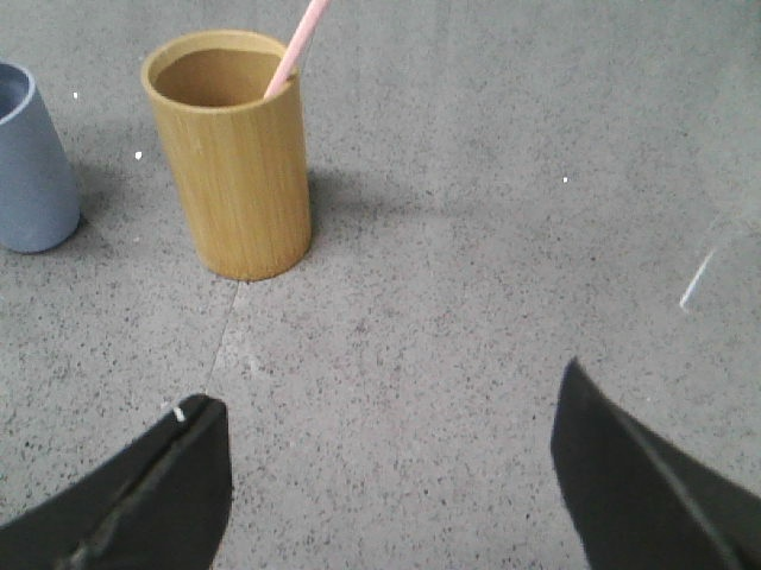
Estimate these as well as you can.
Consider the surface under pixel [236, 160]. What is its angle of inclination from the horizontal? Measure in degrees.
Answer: 90
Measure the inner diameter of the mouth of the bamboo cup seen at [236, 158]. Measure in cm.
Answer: 7.6
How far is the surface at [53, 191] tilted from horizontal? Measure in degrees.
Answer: 83
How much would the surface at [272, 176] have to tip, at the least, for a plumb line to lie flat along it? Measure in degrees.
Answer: 0
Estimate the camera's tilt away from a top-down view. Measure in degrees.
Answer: 39
